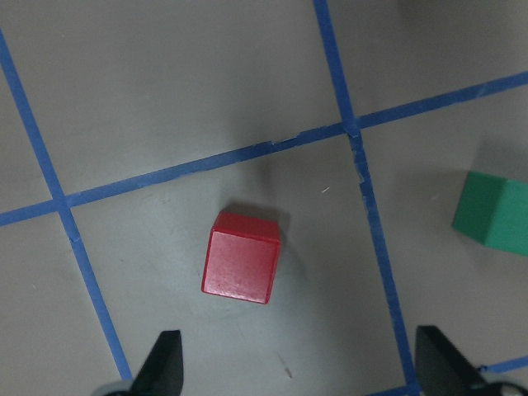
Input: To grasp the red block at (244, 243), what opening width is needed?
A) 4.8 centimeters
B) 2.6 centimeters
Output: A) 4.8 centimeters
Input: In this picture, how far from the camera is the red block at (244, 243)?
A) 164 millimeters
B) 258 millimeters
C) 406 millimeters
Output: B) 258 millimeters
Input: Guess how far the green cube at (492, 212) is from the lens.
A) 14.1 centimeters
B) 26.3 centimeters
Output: B) 26.3 centimeters
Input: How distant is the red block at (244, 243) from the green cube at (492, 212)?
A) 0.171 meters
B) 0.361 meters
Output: A) 0.171 meters
